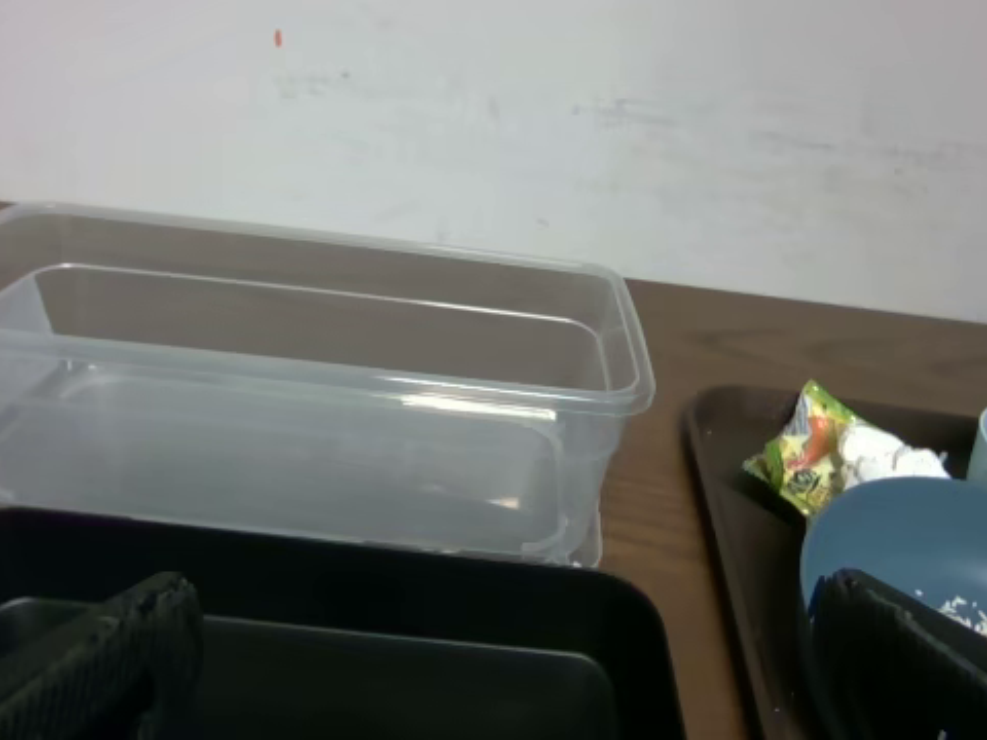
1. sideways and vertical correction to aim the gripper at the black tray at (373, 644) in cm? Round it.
5 cm left and 14 cm down
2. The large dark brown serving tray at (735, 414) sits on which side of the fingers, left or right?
Right
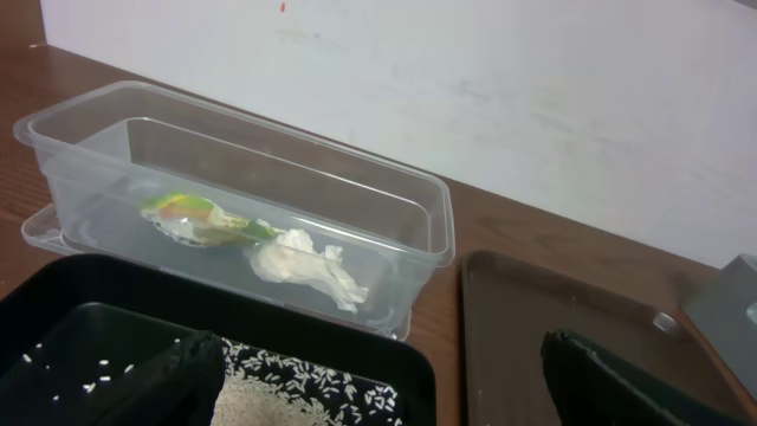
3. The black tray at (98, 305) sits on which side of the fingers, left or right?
Left
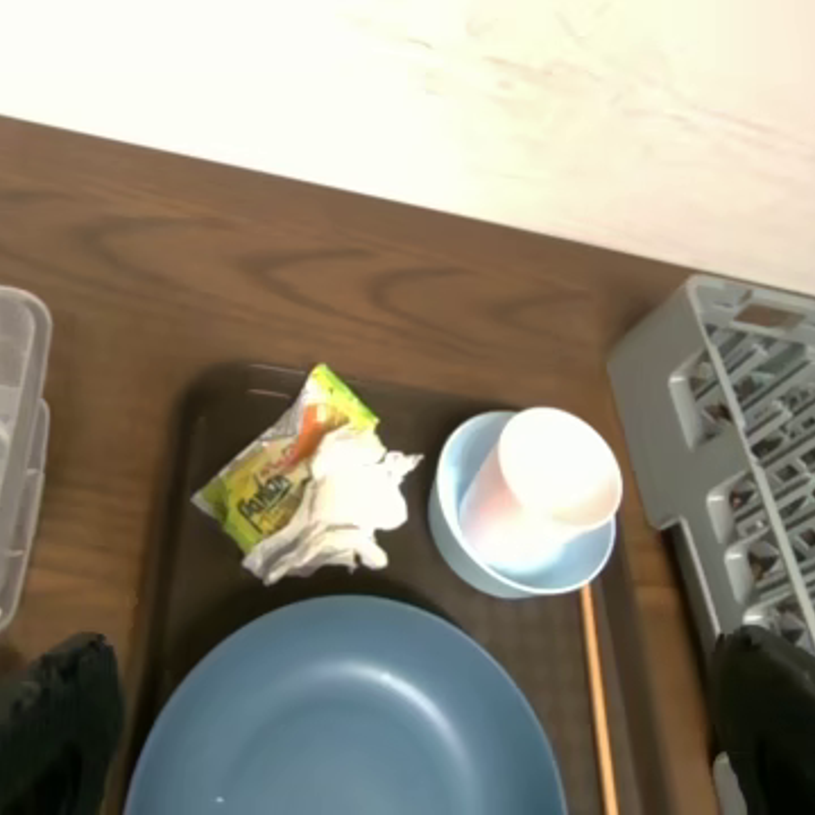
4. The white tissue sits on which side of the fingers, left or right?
Left
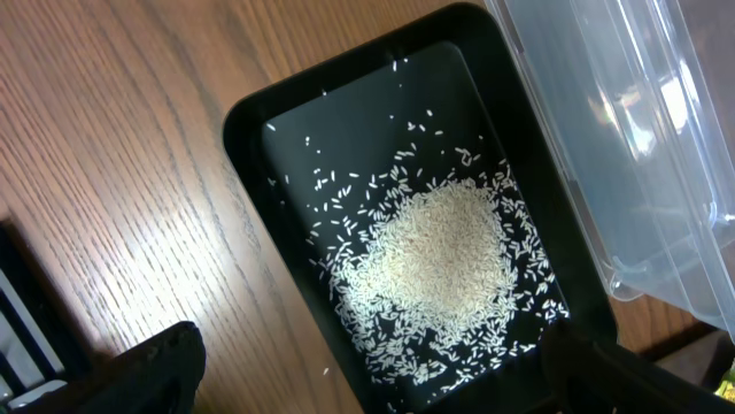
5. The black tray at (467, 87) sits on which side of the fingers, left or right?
Right
